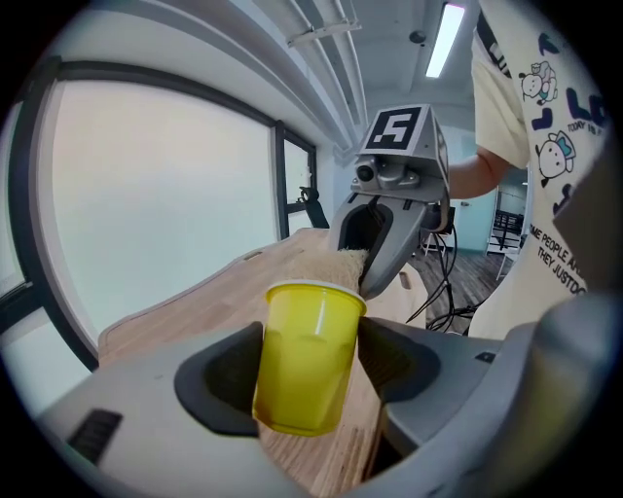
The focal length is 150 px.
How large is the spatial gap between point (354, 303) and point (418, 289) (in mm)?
442

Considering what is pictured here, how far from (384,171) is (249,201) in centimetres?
115.6

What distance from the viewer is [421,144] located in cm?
8.6

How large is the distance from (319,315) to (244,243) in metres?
1.155

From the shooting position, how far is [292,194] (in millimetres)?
1635

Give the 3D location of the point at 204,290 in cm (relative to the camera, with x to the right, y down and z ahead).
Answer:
(-34.2, 14.8, 41.1)

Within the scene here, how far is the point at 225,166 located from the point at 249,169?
0.767 ft

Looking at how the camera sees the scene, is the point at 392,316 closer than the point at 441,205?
No

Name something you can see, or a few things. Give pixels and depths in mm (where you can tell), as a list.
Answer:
- cup (304, 355): 59 mm
- loofah (344, 265)

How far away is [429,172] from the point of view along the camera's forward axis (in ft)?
0.322

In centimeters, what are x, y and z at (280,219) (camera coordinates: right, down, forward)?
(-28.0, -25.9, 142.1)

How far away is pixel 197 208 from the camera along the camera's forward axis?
28.22 inches

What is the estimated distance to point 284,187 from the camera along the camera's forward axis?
1.359m

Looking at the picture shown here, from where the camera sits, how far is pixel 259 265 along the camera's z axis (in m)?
0.594

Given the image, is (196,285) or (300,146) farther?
(300,146)

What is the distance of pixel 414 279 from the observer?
0.433 m

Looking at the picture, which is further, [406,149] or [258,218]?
[258,218]

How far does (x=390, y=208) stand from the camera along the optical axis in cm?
12.2
